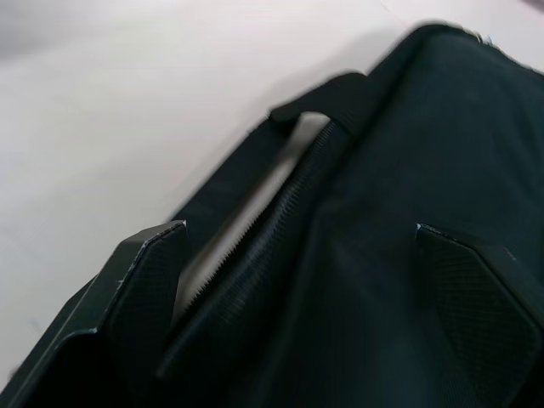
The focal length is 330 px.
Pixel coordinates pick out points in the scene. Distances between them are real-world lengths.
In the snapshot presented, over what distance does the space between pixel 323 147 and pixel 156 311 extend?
0.087 metres

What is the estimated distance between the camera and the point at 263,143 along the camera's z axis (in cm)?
14.1

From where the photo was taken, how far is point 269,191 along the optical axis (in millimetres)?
130

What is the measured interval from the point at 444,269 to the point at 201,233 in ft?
0.243

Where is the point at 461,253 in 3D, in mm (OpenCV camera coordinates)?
(44, 12, 77)

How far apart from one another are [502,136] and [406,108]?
0.181 feet

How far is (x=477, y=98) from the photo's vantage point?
183 millimetres

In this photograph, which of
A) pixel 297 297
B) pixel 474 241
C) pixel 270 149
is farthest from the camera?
pixel 270 149

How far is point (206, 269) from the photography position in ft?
0.364

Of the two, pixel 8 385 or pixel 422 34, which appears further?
pixel 422 34

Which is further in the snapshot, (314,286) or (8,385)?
(314,286)

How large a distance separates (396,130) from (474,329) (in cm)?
10.6

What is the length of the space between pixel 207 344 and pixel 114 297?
39mm

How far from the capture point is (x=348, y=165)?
0.447ft

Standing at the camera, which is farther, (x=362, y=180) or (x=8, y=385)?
(x=362, y=180)

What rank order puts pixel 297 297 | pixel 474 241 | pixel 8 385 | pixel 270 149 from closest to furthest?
pixel 8 385, pixel 474 241, pixel 297 297, pixel 270 149

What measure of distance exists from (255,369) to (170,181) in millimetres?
82

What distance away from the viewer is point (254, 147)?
13.9 cm

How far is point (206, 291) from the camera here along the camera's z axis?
0.101 m

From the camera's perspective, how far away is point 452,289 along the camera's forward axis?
0.081 m

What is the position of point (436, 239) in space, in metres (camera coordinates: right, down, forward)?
(0.044, 0.009, 0.089)

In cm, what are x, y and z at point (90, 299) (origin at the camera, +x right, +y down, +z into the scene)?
(-3.4, 1.7, 6.0)

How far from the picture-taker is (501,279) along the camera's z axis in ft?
0.213
